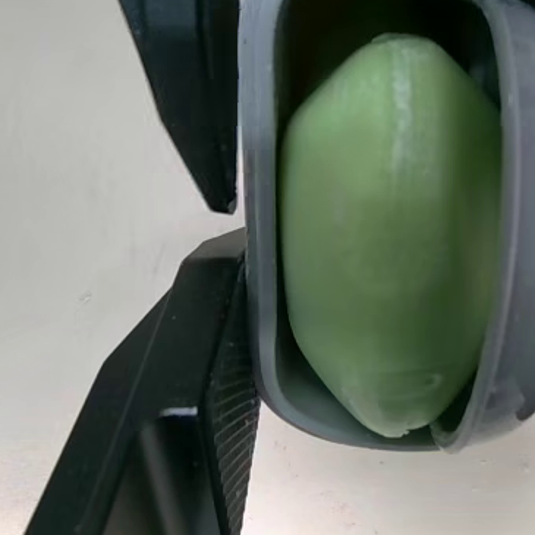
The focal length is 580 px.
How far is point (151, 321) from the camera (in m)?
0.07
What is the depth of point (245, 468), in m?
0.07
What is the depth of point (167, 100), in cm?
6.3
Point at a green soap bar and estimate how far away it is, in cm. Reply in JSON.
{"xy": [392, 151], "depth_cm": 5.5}
